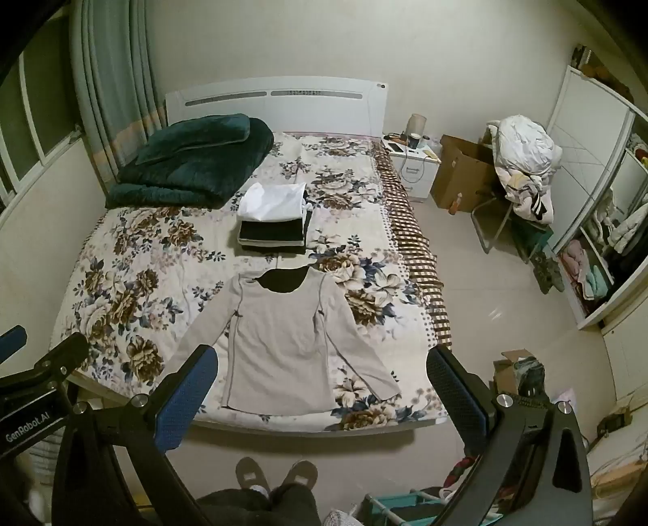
nearer the camera, the spot at x=244, y=464 or the spot at x=525, y=173 ... the spot at x=244, y=464
depth to the spot at x=253, y=112 ... 1528 mm
the spot at x=310, y=438 to the spot at x=431, y=463 dist ... 591 mm
the spot at x=431, y=463 depth ... 836 mm
the spot at x=353, y=152 ↔ the spot at x=253, y=112 distance ... 837 mm
